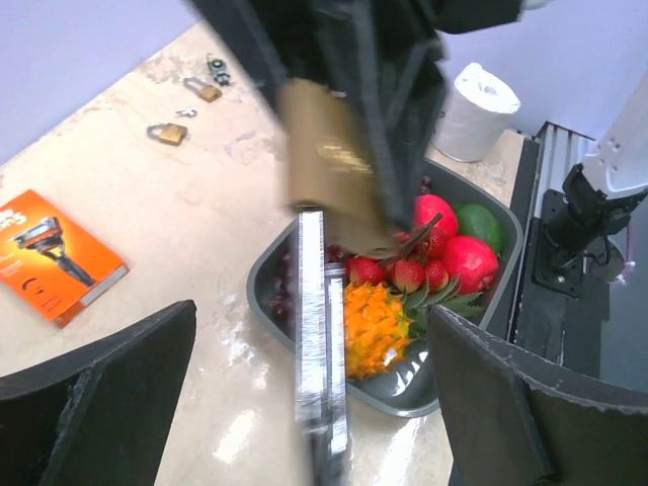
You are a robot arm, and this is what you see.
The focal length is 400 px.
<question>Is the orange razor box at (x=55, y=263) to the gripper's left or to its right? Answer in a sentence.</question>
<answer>Measured against the claw, the orange razor box lies left.</answer>
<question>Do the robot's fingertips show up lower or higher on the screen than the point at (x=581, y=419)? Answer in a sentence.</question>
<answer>The robot's fingertips are higher in the camera image.</answer>
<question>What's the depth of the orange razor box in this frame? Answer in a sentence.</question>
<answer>In camera coordinates, the orange razor box has a depth of 46.1 cm.</answer>
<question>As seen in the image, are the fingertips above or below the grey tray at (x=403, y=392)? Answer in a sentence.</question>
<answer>The fingertips appear above the grey tray at (x=403, y=392) in the image.</answer>
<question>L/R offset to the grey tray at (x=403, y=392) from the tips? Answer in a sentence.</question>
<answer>With respect to the gripper tips, the lateral displacement of the grey tray is 9.2 cm right.</answer>
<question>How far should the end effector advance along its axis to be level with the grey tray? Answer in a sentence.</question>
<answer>The remaining forward travel before the fingers are even with the grey tray is 9.4 cm.</answer>
